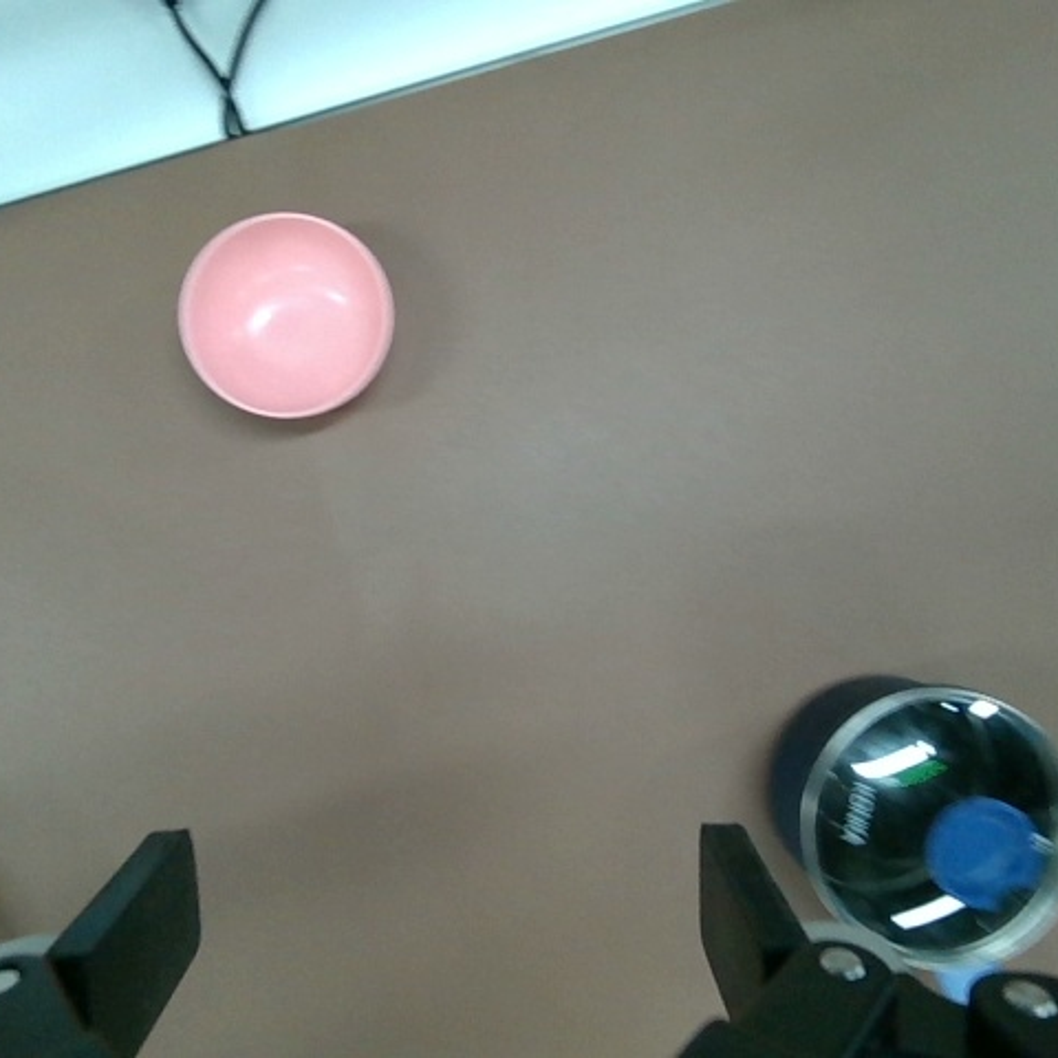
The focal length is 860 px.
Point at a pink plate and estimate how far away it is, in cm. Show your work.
Pixel: (287, 298)
Opposite edges: (179, 316), (393, 316)
Size in the image = 393 - 179 = 214 px
Actual size ~ 14.2 cm
Distance = focal length * actual size / size in the image = 860 * 14.2 / 214 = 57.1 cm
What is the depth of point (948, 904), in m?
0.524
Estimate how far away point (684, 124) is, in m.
0.616
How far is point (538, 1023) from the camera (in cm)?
59.6
